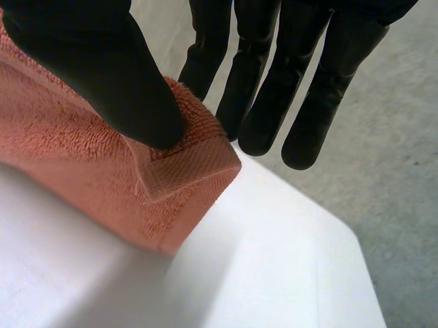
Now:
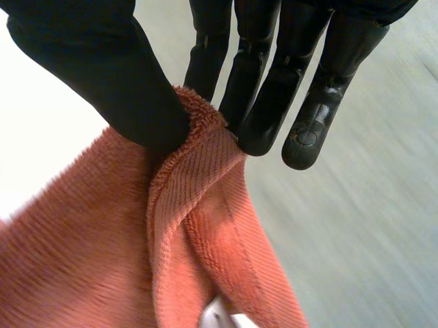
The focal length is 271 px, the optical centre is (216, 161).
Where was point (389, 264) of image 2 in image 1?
[424, 119]
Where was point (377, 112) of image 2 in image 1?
out of view
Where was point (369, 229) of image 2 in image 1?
[394, 95]
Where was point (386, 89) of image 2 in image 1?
out of view
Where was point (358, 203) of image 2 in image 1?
[376, 76]
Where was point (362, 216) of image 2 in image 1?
[384, 86]
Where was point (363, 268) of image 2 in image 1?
[401, 133]
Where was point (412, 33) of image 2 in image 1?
out of view
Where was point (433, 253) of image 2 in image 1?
out of view
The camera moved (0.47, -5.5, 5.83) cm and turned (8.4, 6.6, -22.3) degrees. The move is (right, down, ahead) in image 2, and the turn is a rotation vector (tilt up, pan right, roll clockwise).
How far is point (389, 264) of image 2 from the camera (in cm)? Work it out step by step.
Match in image 1: (424, 119)
Lens distortion: small
Without the rotation = (424, 119) rotated by (-8.4, -6.6, 22.3) degrees = (373, 230)
Shift in y = 230 - 264 = -34 px
Pixels from centre = 230 - 161 = 69 px
Depth = (focal length × move down - pixels from centre × move ahead) / shift = (271 × (-5.5) - 69 × 5.83) / (-34) = (-1490.5 - 402.27) / (-34) = -1892.77 / (-34) = 55.7 cm
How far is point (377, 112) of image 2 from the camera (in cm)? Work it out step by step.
Match in image 1: out of view, so can't triangulate
Depth ≈ 54.4 cm
